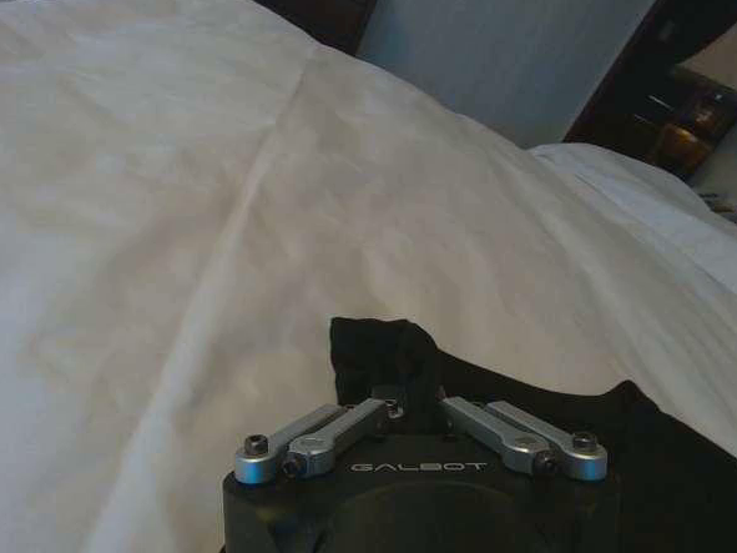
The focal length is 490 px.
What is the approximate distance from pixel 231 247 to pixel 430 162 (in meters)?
0.420

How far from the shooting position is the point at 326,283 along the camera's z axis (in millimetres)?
303

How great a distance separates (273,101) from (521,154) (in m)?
0.825

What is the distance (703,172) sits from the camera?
220.0 cm

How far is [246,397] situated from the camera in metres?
0.202

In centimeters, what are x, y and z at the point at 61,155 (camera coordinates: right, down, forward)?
(-18.3, -7.2, 29.6)

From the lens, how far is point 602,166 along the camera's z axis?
1.203 metres

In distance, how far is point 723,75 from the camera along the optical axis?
6.016ft

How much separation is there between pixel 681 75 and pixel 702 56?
92 millimetres

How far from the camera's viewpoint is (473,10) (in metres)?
2.897

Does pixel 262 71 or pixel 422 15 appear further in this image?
pixel 422 15

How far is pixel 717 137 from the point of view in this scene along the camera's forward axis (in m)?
2.090

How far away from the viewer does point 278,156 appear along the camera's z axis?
425mm

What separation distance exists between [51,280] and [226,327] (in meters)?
0.074

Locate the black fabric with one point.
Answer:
(375, 348)

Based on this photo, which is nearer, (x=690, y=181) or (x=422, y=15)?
(x=690, y=181)

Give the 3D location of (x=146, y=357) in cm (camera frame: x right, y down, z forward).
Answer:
(-8.8, 3.2, 19.6)

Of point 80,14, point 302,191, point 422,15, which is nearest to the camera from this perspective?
point 302,191
